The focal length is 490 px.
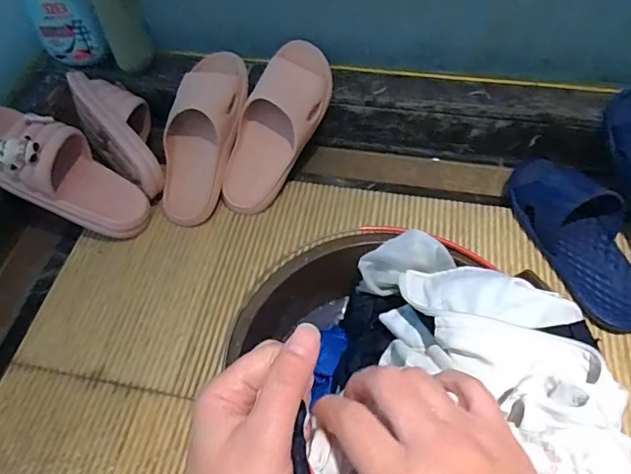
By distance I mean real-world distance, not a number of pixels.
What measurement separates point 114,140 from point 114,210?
104mm

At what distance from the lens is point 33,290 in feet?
2.18

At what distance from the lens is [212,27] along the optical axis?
0.75 metres

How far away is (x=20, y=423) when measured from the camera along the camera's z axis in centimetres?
54.3

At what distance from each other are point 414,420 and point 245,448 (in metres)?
0.08

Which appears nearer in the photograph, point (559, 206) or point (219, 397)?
point (219, 397)

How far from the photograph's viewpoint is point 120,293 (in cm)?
63.3

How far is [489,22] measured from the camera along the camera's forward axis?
693 mm

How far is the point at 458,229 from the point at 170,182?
42.1 cm

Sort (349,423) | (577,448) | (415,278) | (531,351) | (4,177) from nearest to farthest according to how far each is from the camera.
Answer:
(349,423) < (577,448) < (531,351) < (415,278) < (4,177)

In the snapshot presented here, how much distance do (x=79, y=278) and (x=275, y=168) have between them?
12.02 inches

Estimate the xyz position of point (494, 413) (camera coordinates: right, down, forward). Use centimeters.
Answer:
(8.9, 8.8, 24.6)

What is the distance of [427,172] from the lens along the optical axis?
2.461ft

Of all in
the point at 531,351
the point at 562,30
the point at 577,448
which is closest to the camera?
the point at 577,448

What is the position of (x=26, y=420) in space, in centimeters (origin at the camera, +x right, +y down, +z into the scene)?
(-32.9, 20.9, 54.6)

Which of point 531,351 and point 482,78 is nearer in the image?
point 531,351

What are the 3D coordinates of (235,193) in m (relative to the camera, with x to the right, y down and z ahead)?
(-0.116, -0.063, 0.704)

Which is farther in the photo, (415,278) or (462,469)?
(415,278)

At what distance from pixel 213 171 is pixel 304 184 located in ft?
0.45

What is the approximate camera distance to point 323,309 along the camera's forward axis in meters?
0.50

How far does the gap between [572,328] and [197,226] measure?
0.49m

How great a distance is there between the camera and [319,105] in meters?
0.69

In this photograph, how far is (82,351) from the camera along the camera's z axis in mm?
593
